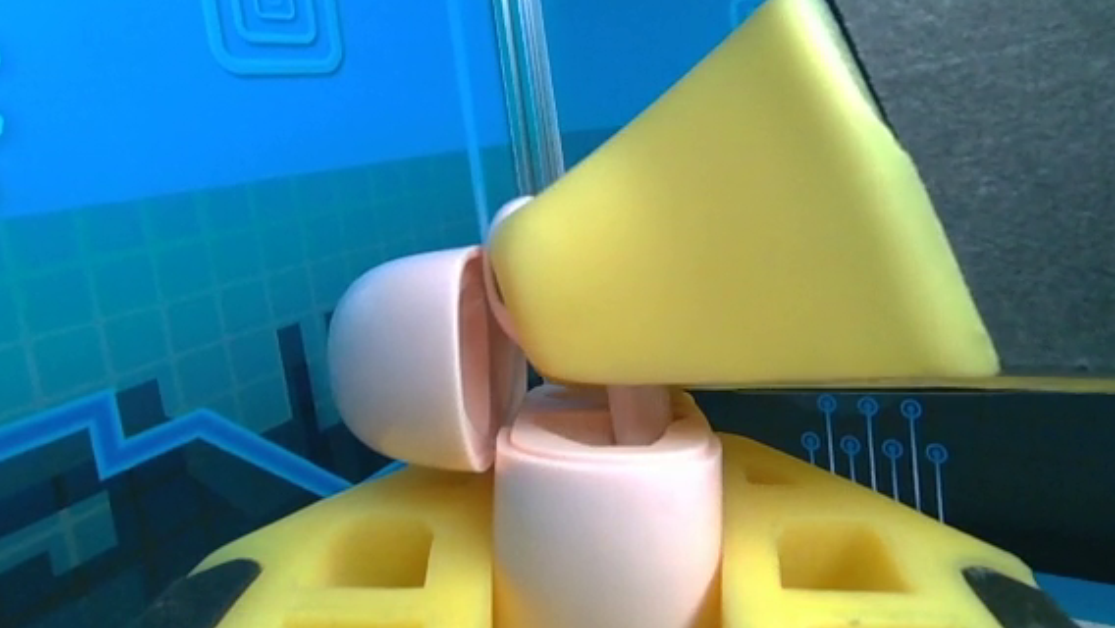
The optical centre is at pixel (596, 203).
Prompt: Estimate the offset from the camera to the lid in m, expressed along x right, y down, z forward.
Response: (-0.017, 0.015, 0.070)

